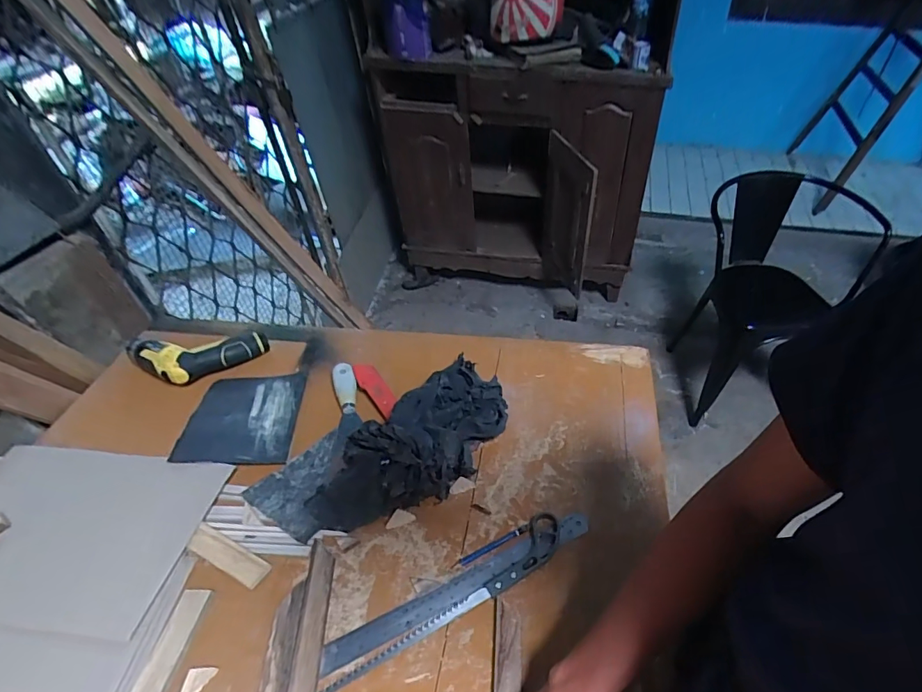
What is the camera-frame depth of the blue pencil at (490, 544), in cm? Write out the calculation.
Edge pixels: (455, 566), (530, 525)
Physical size parallel to the image plane ≈ 10.1 cm
Apparent size = √((530 - 455)² + (566 - 525)²) = 85 px
Focal length ≈ 470 px
Depth = focal length · physical size / apparent size = 470 · 10.1 / 85 = 55.8 cm
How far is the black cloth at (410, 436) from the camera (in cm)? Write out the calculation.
Edge pixels: (317, 522), (503, 390)
Physical size parallel to the image plane ≈ 29.7 cm
Apparent size = √((503 - 317)² + (522 - 390)²) = 228 px
Depth = focal length · physical size / apparent size = 470 · 29.7 / 228 = 61.2 cm
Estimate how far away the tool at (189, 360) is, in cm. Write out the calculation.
Edge pixels: (132, 359), (269, 349)
Physical size parallel to the image plane ≈ 21.2 cm
Apparent size = √((269 - 132)² + (359 - 349)²) = 137 px
Depth = focal length · physical size / apparent size = 470 · 21.2 / 137 = 72.7 cm
